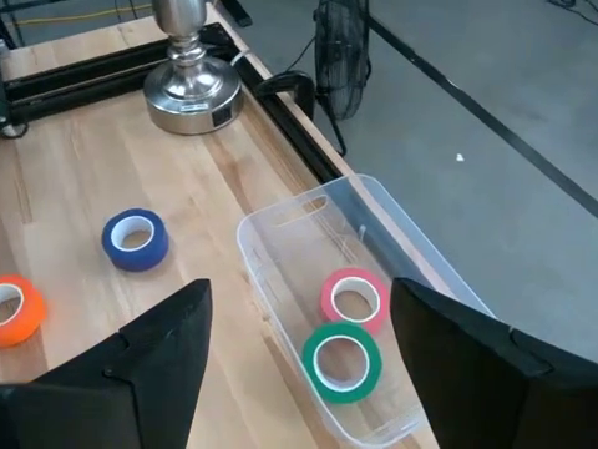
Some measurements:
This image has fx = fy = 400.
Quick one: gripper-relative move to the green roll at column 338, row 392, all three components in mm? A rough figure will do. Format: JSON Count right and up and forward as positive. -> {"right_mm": 41, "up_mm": -170, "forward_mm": 145}
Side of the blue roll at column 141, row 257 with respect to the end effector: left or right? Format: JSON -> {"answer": "left"}
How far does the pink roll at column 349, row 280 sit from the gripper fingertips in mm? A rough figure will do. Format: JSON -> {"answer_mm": 264}
